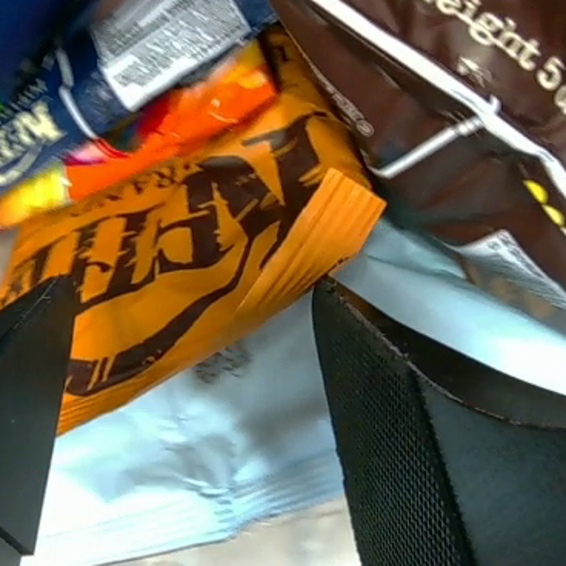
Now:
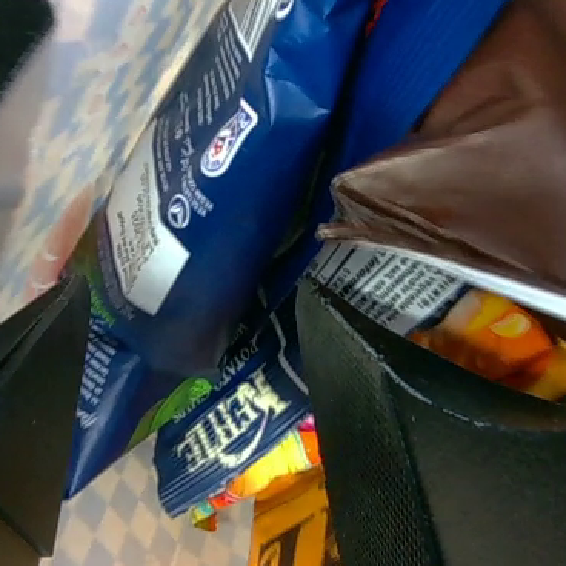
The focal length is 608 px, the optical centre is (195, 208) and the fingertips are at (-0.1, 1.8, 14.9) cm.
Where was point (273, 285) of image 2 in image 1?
[68, 24]
